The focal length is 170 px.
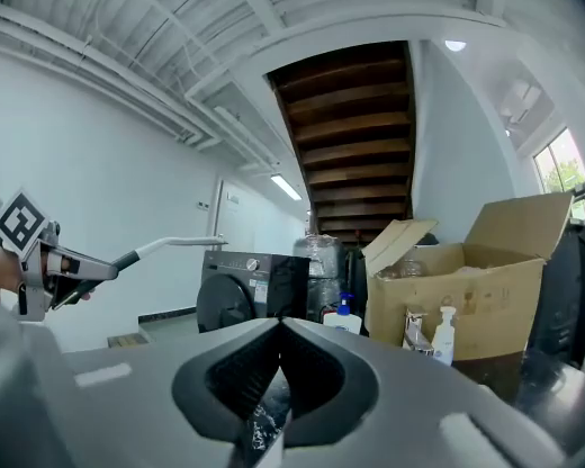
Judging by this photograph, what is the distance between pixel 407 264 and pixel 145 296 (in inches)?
87.47

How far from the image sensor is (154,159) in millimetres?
1499

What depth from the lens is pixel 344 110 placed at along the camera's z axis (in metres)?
1.40

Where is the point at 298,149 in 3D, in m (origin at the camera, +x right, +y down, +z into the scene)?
(0.073, -0.930, 1.758)

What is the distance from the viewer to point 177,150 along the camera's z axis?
1747 mm

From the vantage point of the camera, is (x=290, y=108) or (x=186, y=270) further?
(x=186, y=270)

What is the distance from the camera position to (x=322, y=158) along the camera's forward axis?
5.763ft

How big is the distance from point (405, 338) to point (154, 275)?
2.14 metres

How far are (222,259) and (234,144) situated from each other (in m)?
1.79

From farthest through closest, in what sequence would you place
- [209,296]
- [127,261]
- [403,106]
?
[403,106], [209,296], [127,261]

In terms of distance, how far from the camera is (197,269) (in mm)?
2022

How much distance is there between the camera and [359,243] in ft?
7.52

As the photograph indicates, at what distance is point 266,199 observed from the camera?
11.604ft

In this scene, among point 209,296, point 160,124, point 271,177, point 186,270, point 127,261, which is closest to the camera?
point 127,261

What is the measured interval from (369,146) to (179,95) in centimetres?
212.8

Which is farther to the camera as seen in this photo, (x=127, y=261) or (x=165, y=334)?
(x=165, y=334)

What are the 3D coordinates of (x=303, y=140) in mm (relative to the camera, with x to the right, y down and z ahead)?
(118, -980, 1652)

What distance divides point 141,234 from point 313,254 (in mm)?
1789

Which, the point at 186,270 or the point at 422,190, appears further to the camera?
the point at 186,270

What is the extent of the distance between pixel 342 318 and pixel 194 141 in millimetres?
2395

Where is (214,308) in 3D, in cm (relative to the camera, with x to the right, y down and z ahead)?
(-45.2, 43.5, 87.8)

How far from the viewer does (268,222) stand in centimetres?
357.8

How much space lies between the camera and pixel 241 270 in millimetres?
878
